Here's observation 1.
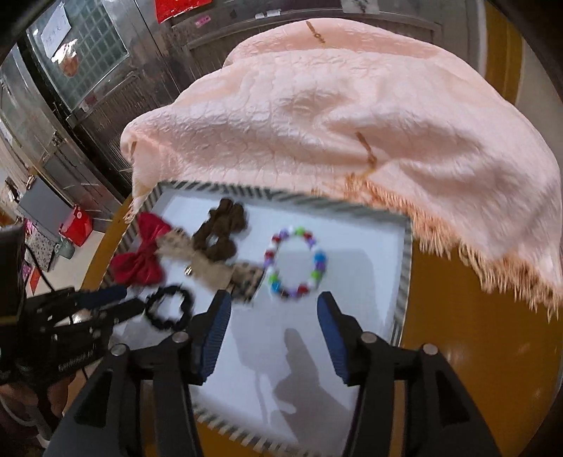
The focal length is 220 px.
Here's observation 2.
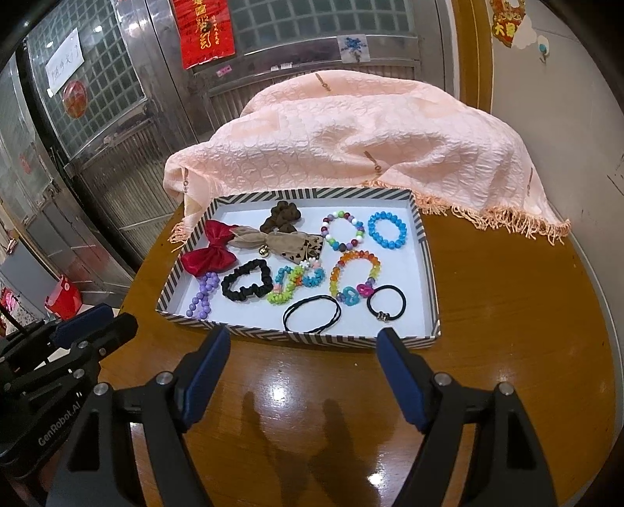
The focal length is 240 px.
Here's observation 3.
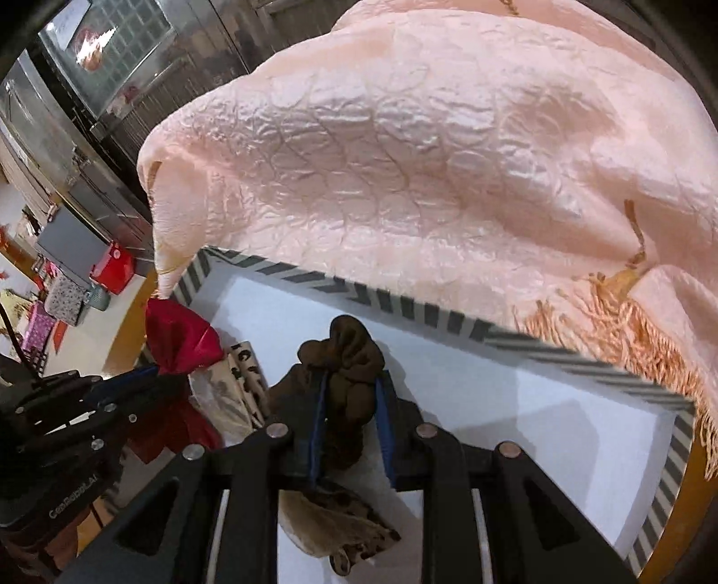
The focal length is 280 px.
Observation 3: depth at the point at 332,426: 110 mm
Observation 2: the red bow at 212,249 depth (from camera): 336 mm
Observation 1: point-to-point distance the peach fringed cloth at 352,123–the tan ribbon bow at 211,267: 216 mm
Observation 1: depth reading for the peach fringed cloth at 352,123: 205 mm
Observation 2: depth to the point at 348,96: 401 mm
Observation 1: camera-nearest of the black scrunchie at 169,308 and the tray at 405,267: the tray
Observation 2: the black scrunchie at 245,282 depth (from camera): 311 mm
